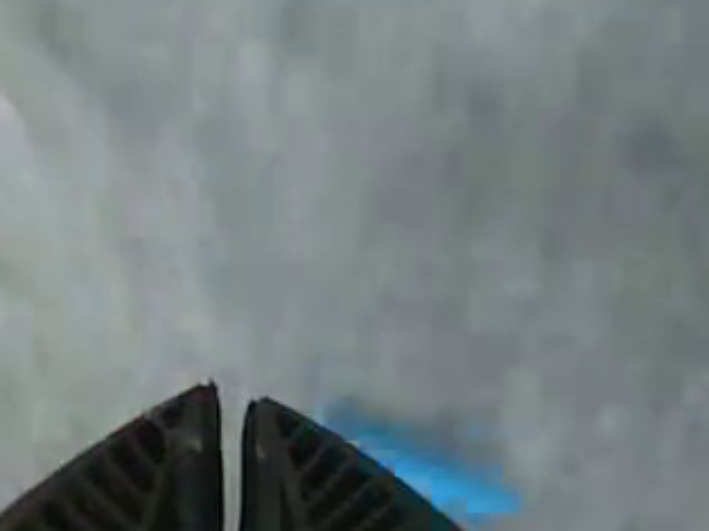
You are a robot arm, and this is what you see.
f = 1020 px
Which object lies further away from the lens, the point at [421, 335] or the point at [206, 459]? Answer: point at [421, 335]
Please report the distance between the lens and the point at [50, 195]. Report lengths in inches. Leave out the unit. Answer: 6.2
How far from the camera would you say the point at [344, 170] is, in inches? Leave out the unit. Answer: 6.3
